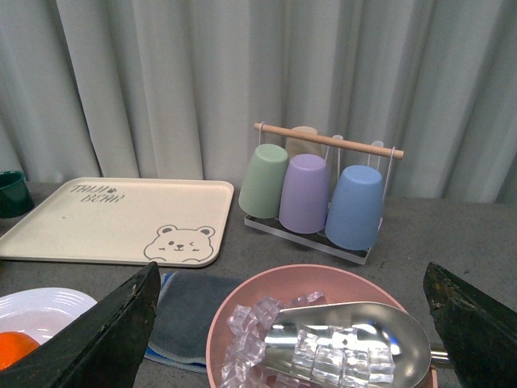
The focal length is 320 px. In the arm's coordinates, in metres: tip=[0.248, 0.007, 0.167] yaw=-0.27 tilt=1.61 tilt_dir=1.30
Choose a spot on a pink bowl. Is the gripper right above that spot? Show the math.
Pink bowl: at (266, 296)
Where the gripper would land: below the picture
Gap right in the picture ≈ -0.004 m
Gap up in the picture ≈ 0.191 m
Picture right, in the arm's axes = (cos(yaw), sin(yaw)) = (cos(-0.27), sin(-0.27)) = (0.964, -0.267)
Picture up, in the arm's axes = (-sin(yaw), cos(yaw)) = (0.267, 0.964)
Move = gap right × picture right + gap up × picture up = -0.004 × (0.964, -0.267) + 0.191 × (0.267, 0.964) = (0.047, 0.185) m
New position = tip + move = (0.248, 0.007) + (0.047, 0.185) = (0.295, 0.192) m
Distance to move = √(0.047² + 0.185²) = 0.191 m
Lined up (within 0.02 m)? 0.191 ≥ 0.02, so no
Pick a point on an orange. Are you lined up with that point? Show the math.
Orange: at (12, 347)
Where the gripper would land: below the picture
Gap right in the picture ≈ -0.265 m
Gap up in the picture ≈ 0.138 m
Picture right, in the arm's axes = (cos(yaw), sin(yaw)) = (cos(-0.27), sin(-0.27)) = (0.964, -0.267)
Picture up, in the arm's axes = (-sin(yaw), cos(yaw)) = (0.267, 0.964)
Move = gap right × picture right + gap up × picture up = -0.265 × (0.964, -0.267) + 0.138 × (0.267, 0.964) = (-0.219, 0.204) m
New position = tip + move = (0.248, 0.007) + (-0.219, 0.204) = (0.029, 0.211) m
Distance to move = √((-0.219)² + 0.204²) = 0.299 m
Lined up (within 0.02 m)? 0.299 ≥ 0.02, so no
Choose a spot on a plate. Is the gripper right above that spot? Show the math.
Plate: at (36, 308)
Where the gripper would land: below the picture
Gap right in the picture ≈ -0.302 m
Gap up in the picture ≈ 0.218 m
Picture right, in the arm's axes = (cos(yaw), sin(yaw)) = (cos(-0.27), sin(-0.27)) = (0.964, -0.267)
Picture up, in the arm's axes = (-sin(yaw), cos(yaw)) = (0.267, 0.964)
Move = gap right × picture right + gap up × picture up = -0.302 × (0.964, -0.267) + 0.218 × (0.267, 0.964) = (-0.233, 0.291) m
New position = tip + move = (0.248, 0.007) + (-0.233, 0.291) = (0.015, 0.298) m
Distance to move = √((-0.233)² + 0.291²) = 0.373 m
Lined up (within 0.02 m)? 0.373 ≥ 0.02, so no
